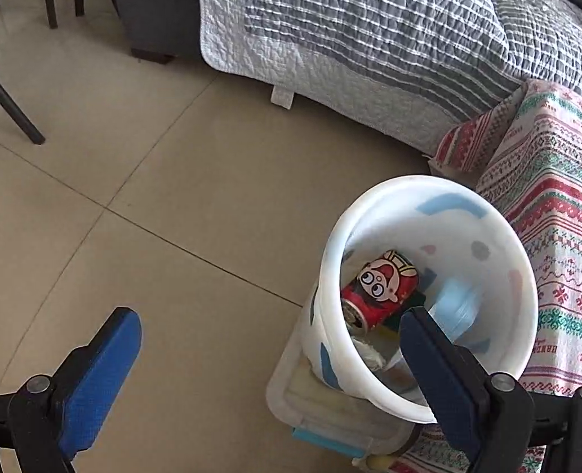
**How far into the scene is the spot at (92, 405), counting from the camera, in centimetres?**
7.1cm

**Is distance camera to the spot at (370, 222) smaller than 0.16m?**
no

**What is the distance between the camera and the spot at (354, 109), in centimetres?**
58.9cm

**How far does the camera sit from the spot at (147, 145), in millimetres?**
615mm

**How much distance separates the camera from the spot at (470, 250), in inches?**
11.4in

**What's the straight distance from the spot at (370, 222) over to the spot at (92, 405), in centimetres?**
24.0cm

